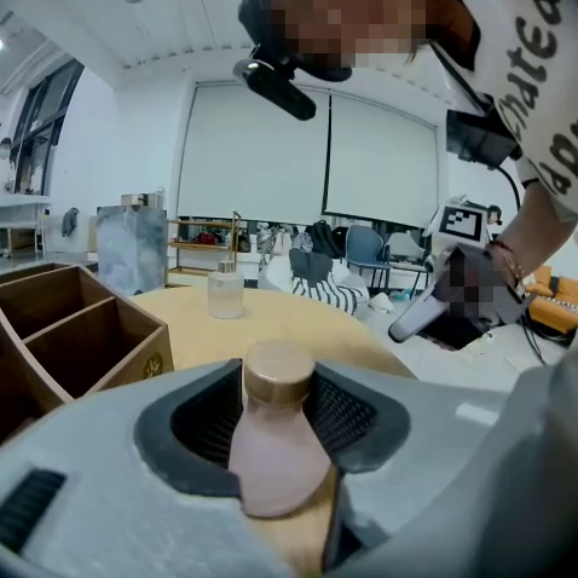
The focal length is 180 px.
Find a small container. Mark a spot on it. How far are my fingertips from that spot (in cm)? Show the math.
Where the fingertips would meet: pixel (286, 352), depth ≈ 11.0 cm
Small container: pixel (226, 283), depth ≈ 30.8 cm
Ahead = object depth − fingertip depth = 30.8 − 11.0 = 19.8 cm
Right of the fingertips ≈ -9.0 cm
Down from the fingertips ≈ -2.8 cm
Distance = √(ahead² + right² + down²) = √(19.8² + (-9.0)² + (-2.8)²) = 21.9 cm
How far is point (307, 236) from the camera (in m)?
2.021
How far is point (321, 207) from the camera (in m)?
2.098
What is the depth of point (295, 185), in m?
2.028
